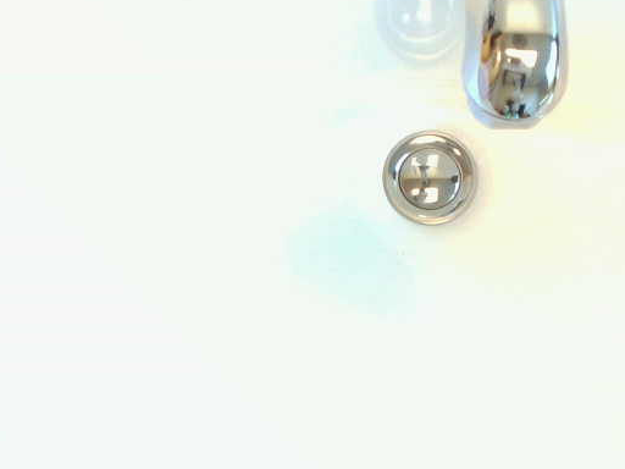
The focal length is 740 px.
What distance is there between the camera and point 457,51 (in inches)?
19.55

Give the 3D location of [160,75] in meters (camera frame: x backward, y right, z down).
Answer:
(-0.501, -0.102, -0.108)

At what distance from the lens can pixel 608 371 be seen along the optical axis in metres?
0.47

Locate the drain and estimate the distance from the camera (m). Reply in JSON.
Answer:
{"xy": [430, 175], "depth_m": 0.484}

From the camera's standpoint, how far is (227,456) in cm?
48.0

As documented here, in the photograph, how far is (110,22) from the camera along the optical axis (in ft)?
1.65

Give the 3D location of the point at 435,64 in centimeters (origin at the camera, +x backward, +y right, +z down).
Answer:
(-49.5, 8.2, -11.4)

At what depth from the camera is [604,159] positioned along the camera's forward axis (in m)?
0.48

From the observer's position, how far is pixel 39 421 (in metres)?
0.49

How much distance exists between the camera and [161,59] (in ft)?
1.65

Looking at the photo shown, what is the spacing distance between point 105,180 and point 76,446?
0.17 metres

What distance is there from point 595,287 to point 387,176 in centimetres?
15.1

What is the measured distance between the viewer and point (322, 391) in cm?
48.1

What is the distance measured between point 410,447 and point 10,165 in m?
0.32

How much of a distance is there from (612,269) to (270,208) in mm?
224
